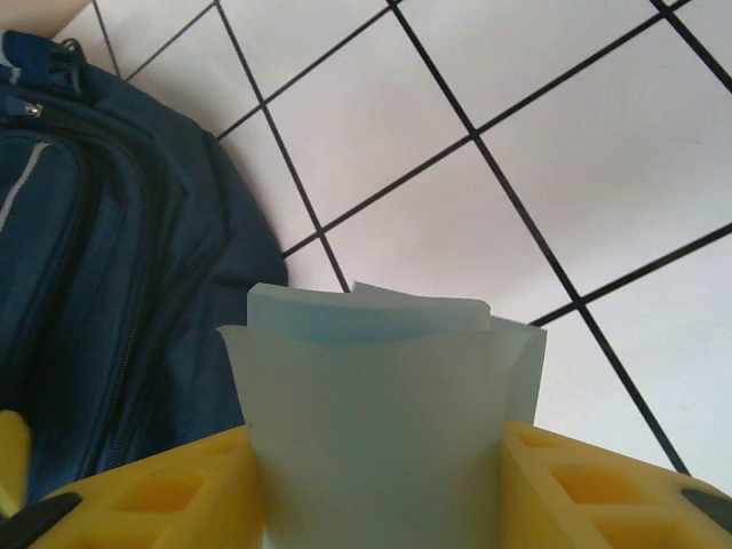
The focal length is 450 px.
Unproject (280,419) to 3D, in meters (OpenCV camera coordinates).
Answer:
(-0.015, 0.024, 0.079)

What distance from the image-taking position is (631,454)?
0.191 m

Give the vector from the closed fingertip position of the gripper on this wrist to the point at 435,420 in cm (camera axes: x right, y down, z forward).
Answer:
(1.0, -1.0, -1.5)

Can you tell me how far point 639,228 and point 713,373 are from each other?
6.7cm

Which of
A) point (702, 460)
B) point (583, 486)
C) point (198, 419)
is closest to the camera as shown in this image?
point (583, 486)

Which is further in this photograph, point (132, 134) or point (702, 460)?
point (132, 134)

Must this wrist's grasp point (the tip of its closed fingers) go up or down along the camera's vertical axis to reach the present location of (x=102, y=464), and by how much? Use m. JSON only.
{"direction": "down", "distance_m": 0.054}

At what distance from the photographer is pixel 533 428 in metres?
0.083

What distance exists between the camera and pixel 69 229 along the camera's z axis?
22.3 cm

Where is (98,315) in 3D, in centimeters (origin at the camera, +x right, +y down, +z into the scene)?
(-12.7, 1.7, 21.4)

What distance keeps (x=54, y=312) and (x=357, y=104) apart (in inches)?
7.73

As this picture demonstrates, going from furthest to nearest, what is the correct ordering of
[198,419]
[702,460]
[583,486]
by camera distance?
[198,419] > [702,460] > [583,486]

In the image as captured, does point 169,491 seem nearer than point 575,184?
Yes

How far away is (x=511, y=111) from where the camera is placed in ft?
0.758

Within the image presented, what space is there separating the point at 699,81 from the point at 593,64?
4.6 centimetres

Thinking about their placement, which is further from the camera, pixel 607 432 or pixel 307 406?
pixel 607 432

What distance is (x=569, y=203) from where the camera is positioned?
0.704 ft

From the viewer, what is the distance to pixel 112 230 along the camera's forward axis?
22.2cm

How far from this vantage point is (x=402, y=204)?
0.810 feet

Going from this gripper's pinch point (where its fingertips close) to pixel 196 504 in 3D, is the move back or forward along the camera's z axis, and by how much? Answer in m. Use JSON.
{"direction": "back", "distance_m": 0.032}

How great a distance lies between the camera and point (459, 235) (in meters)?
0.233

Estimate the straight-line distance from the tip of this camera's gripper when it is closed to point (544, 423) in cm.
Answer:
14.1

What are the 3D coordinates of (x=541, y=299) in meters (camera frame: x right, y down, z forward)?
(0.083, 0.009, 0.213)

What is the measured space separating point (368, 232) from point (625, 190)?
127mm

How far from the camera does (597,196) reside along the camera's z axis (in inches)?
8.27

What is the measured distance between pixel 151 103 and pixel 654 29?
0.271 m

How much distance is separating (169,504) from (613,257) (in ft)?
0.657
